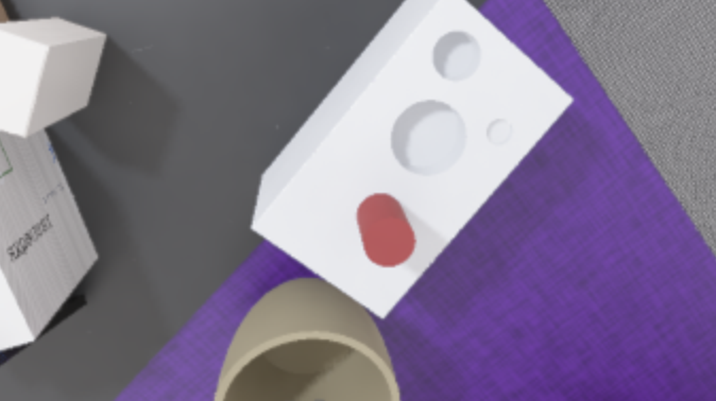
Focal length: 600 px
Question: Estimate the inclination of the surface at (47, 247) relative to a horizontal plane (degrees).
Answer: 90°

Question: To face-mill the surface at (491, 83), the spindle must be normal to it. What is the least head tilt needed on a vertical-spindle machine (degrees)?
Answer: 0°

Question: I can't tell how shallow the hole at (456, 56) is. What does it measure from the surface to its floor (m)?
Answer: 0.013 m

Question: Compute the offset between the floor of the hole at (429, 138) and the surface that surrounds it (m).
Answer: 0.015 m

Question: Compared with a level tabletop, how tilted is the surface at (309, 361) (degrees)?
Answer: 1°

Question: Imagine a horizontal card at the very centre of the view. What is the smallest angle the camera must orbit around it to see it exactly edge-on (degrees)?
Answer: 70°

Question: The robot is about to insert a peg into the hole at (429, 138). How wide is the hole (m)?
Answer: 0.034 m

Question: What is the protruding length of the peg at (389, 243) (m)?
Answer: 0.031 m

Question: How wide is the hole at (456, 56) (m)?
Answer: 0.021 m

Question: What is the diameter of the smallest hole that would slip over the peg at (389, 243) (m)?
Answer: 0.021 m

